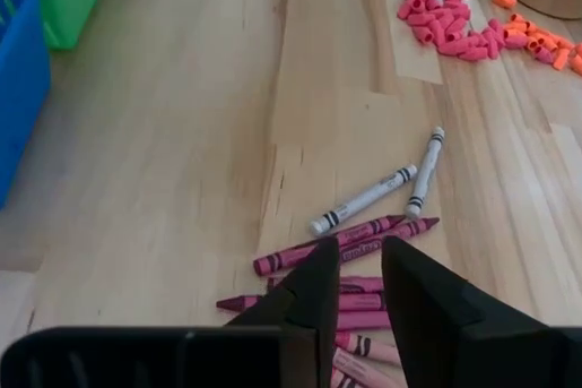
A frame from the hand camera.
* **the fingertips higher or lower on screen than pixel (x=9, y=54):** Lower.
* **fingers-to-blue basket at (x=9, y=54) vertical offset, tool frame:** Up: 54 mm.
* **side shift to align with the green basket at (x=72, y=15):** Left: 160 mm.
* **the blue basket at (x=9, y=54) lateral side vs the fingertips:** Left.
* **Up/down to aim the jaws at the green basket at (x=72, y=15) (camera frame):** Up.
